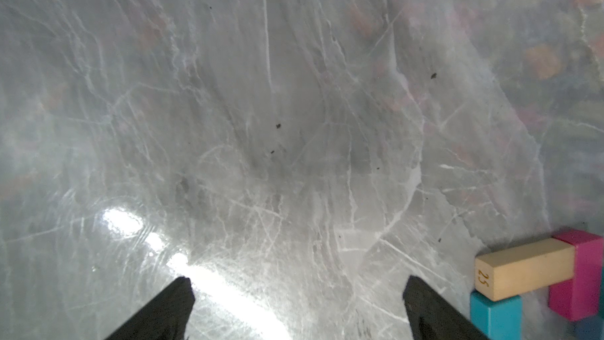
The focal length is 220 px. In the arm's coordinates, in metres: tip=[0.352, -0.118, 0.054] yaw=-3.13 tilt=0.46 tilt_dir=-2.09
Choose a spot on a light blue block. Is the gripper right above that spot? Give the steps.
Light blue block: pixel (496, 317)
Going straight down, the gripper lands at: (288, 244)
Gap right in the image ≈ 0.145 m
Gap up in the image ≈ -0.059 m
Image right, in the arm's axes = (cos(yaw), sin(yaw)) = (cos(-3.13), sin(-3.13)) = (-1.000, -0.012)
Image up, in the arm's axes = (-sin(yaw), cos(yaw)) = (0.012, -1.000)
Move = gap right · image right + gap up · image up = 0.145 · (-1.000, -0.012) + (-0.059) · (0.012, -1.000) = (-0.146, 0.057) m
New position = tip + move = (0.352, -0.118) + (-0.146, 0.057) = (0.206, -0.061) m
Length of the move = √((-0.146)² + 0.057²) = 0.157 m
Lined up (within 0.02 m)? 0.157 ≥ 0.02, so no
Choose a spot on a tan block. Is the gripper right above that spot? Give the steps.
Tan block: pixel (522, 269)
Going straight down, the gripper lands at: (288, 244)
Gap right in the image ≈ 0.165 m
Gap up in the image ≈ -0.027 m
Image right, in the arm's axes = (cos(yaw), sin(yaw)) = (cos(-3.13), sin(-3.13)) = (-1.000, -0.012)
Image up, in the arm's axes = (-sin(yaw), cos(yaw)) = (0.012, -1.000)
Move = gap right · image right + gap up · image up = 0.165 · (-1.000, -0.012) + (-0.027) · (0.012, -1.000) = (-0.165, 0.025) m
New position = tip + move = (0.352, -0.118) + (-0.165, 0.025) = (0.187, -0.093) m
Length of the move = √((-0.165)² + 0.025²) = 0.167 m
Lined up (within 0.02 m)? 0.167 ≥ 0.02, so no
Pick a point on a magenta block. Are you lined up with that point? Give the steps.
Magenta block: pixel (566, 303)
Going straight down, the gripper lands at: (288, 244)
Gap right in the image ≈ 0.218 m
Gap up in the image ≈ -0.062 m
Image right, in the arm's axes = (cos(yaw), sin(yaw)) = (cos(-3.13), sin(-3.13)) = (-1.000, -0.012)
Image up, in the arm's axes = (-sin(yaw), cos(yaw)) = (0.012, -1.000)
Move = gap right · image right + gap up · image up = 0.218 · (-1.000, -0.012) + (-0.062) · (0.012, -1.000) = (-0.219, 0.059) m
New position = tip + move = (0.352, -0.118) + (-0.219, 0.059) = (0.133, -0.059) m
Length of the move = √((-0.219)² + 0.059²) = 0.227 m
Lined up (within 0.02 m)? 0.227 ≥ 0.02, so no
